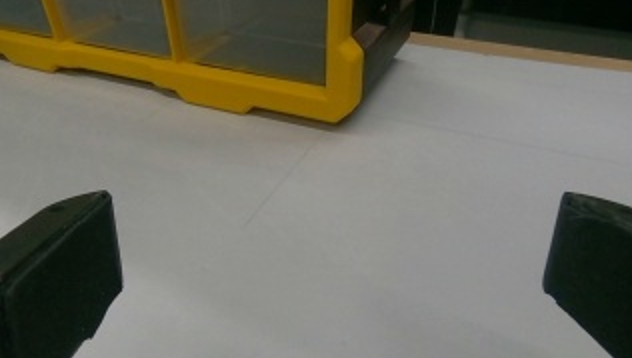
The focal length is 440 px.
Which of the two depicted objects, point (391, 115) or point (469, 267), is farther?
point (391, 115)

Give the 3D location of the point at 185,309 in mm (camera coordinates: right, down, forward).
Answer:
(-53, 53, 172)

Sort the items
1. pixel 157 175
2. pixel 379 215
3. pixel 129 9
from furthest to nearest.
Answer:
1. pixel 129 9
2. pixel 157 175
3. pixel 379 215

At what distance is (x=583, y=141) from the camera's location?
279 millimetres

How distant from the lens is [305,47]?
0.879 ft

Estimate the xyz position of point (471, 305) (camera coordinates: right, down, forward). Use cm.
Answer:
(6.3, 5.1, 17.7)

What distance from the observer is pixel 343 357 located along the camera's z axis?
157 mm

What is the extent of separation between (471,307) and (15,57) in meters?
0.408

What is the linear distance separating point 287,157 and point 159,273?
0.347ft

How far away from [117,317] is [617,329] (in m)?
0.162

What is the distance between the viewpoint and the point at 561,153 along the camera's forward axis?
26.8 centimetres

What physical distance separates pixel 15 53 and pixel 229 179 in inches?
10.50

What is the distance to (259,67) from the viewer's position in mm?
289

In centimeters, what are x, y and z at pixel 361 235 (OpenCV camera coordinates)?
(2.1, 2.7, 20.8)

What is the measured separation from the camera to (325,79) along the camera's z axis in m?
0.273

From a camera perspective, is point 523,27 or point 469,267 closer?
point 469,267

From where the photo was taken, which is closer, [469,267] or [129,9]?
[469,267]

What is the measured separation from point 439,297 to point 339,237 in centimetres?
5.3

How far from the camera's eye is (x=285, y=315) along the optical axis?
0.171 meters

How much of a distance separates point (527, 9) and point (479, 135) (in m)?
1.045

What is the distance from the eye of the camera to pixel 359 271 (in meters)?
0.191

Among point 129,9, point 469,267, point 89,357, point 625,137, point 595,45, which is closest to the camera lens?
point 89,357

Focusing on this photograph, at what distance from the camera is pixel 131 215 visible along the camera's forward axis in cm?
21.6
